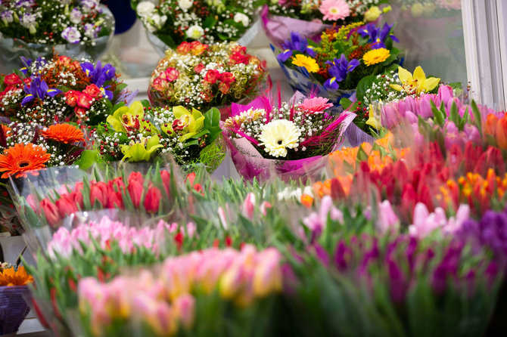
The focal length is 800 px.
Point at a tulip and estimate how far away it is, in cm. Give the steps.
Position in the image: (268, 273)
Endpoints: (263, 296), (272, 248)
Apparent size = √((272 − 263)² + (296 − 248)²) = 49 px
Actual size ≈ 6.1 cm
Depth = focal length × actual size ÷ apparent size = 800 × 6.1 ÷ 49 = 99.6 cm
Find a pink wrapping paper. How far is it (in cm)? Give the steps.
Position in the image: (273, 166)
Endpoints: (231, 153), (340, 145)
Apparent size = √((340 − 231)² + (153 − 145)²) = 109 px
Actual size ≈ 24.1 cm
Depth = focal length × actual size ÷ apparent size = 800 × 24.1 ÷ 109 = 176.9 cm
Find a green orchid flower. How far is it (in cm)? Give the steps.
Position in the image: (131, 119)
Endpoints: (107, 116), (154, 128)
Apparent size = √((154 − 107)² + (128 − 116)²) = 49 px
Actual size ≈ 10.8 cm
Depth = focal length × actual size ÷ apparent size = 800 × 10.8 ÷ 49 = 176.3 cm
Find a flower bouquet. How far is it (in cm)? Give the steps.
Position in the image: (160, 134)
Endpoints: (91, 133), (218, 136)
Apparent size = √((218 − 91)² + (136 − 133)²) = 127 px
Actual size ≈ 28.3 cm
Depth = focal length × actual size ÷ apparent size = 800 × 28.3 ÷ 127 = 178.3 cm
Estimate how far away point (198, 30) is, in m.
2.335
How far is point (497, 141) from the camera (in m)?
1.288
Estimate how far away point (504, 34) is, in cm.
184.7
